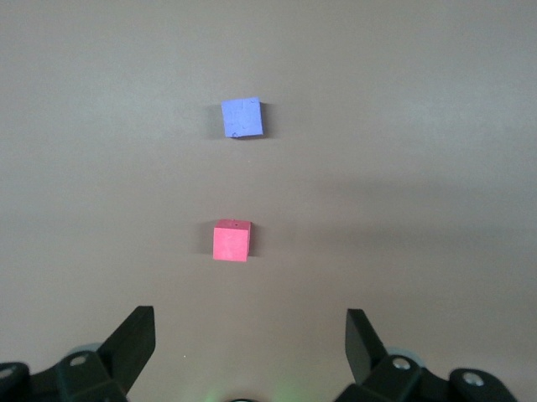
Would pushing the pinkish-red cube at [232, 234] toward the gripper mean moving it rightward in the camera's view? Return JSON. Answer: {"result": "yes"}
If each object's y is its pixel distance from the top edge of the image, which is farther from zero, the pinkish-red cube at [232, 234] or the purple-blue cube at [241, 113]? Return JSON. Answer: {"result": "the pinkish-red cube"}
